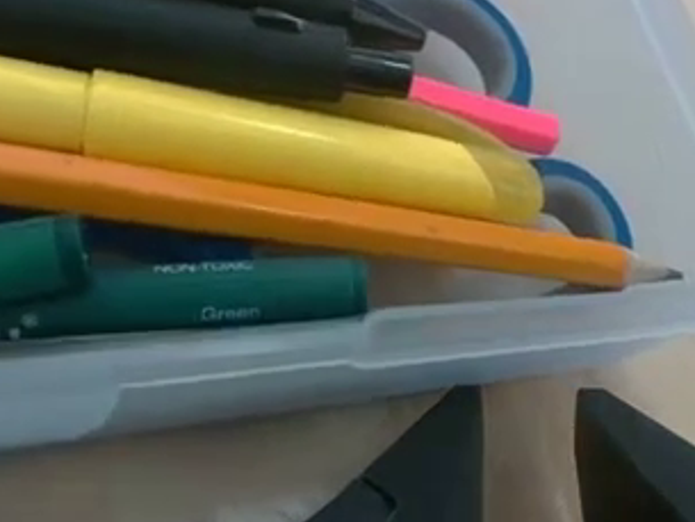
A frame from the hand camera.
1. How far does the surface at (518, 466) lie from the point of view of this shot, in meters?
It's 0.111 m away.
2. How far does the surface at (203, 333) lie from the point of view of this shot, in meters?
It's 0.094 m away.
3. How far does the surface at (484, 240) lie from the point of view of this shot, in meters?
It's 0.101 m away.
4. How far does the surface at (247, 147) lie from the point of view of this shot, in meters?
It's 0.097 m away.
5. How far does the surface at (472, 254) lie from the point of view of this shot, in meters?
It's 0.101 m away.
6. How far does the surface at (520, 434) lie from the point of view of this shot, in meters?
It's 0.114 m away.
